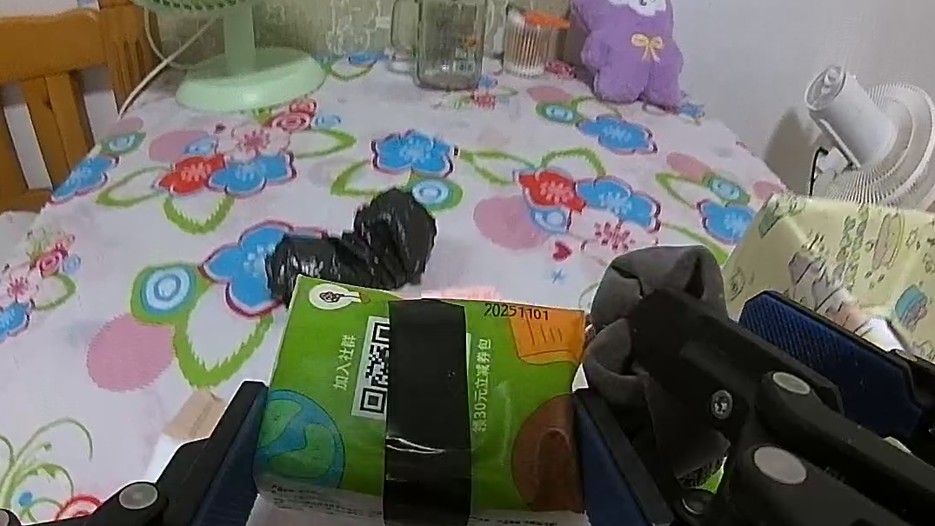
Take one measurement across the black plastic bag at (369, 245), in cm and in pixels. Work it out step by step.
Actual size ≈ 10.2 cm
Opposite edges: (266, 272), (436, 228)
Size in pixels = √((436 - 266)² + (272 - 228)²) = 176 px
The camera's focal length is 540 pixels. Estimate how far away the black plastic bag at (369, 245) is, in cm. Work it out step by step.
Depth = focal length × actual size / size in pixels = 540 × 10.2 / 176 = 31.3 cm
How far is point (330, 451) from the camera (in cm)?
10.0
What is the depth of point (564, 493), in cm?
9.8
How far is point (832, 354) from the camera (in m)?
0.094
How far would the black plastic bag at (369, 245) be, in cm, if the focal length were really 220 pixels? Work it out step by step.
Depth = focal length × actual size / size in pixels = 220 × 10.2 / 176 = 12.8 cm
